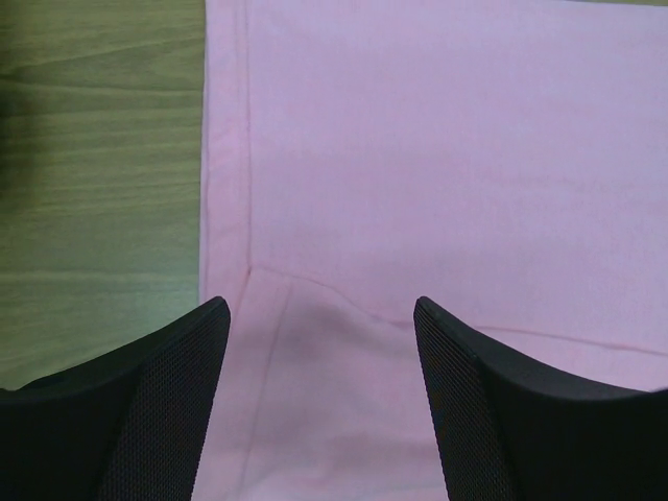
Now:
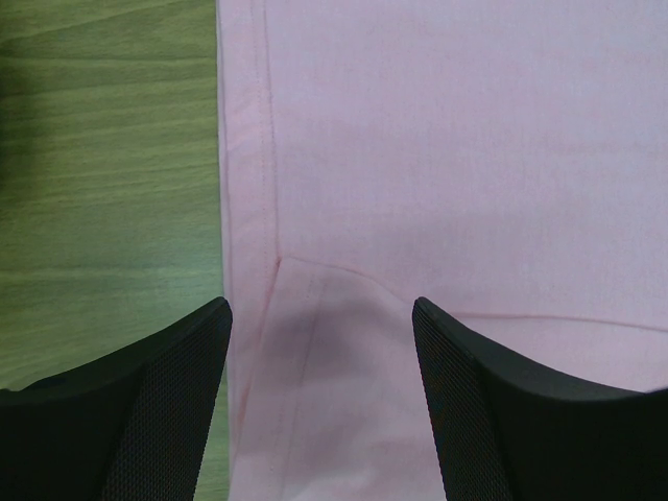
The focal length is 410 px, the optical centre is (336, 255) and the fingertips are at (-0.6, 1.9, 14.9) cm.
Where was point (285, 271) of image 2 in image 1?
[254, 280]
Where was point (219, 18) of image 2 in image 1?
[207, 56]
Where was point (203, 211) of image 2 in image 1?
[183, 223]
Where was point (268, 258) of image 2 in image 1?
[240, 267]
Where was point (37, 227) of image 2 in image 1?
[31, 232]
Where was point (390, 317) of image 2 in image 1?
[349, 324]
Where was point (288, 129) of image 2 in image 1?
[264, 155]
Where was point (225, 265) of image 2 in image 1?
[202, 272]
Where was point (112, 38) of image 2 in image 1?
[111, 69]
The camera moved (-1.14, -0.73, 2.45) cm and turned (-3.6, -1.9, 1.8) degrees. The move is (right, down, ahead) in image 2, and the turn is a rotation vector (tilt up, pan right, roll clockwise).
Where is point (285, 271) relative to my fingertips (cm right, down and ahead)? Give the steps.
Match in image 1: (254, 280)
Lens distortion: small
Without the rotation = (254, 280) rotated by (3.6, 1.9, -1.8) degrees = (269, 256)
Disparity in x = 269 - 285 = -16 px
Pixels from centre = 269 - 336 = -67 px
Depth = (focal length * move right - pixels from centre * move ahead) / disparity = (410 * (-1.14) - (-67) * 2.45) / (-16) = (-467.4 - (-164.15)) / (-16) = -303.25 / (-16) = 19.0 cm
Right of the camera = (x - centre x) * depth / focal length = (285 - 336) * 19.0 / 410 = -2.4 cm
Down from the camera = (y - centre y) * depth / focal length = (271 - 255) * 19.0 / 410 = 0.7 cm
From the fingertips = (right, down, depth) - fingertips = (-2.4, 0.7, 19.0) - (-0.6, 1.9, 14.9) = (-1.8, -1.2, 4.1) cm
Is that point where the fingertips would close? no
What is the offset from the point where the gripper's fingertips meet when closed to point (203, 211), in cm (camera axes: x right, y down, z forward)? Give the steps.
Match in image 1: (183, 223)
Lens distortion: small
Without the rotation = (183, 223) rotated by (3.6, 1.9, -1.8) degrees = (196, 202)
Disparity in y = 202 - 211 = -9 px, too small to triangulate
Estimated depth: about 19.7 cm
Right of the camera = (x - centre x) * depth / focal length = (203 - 336) * 19.7 / 410 = -6.4 cm
Down from the camera = (y - centre y) * depth / focal length = (211 - 255) * 19.7 / 410 = -2.1 cm
From the fingertips = (right, down, depth) - fingertips = (-6.4, -2.1, 19.7) - (-0.6, 1.9, 14.9) = (-5.8, -4.0, 4.8) cm
Is that point where the fingertips would close? no
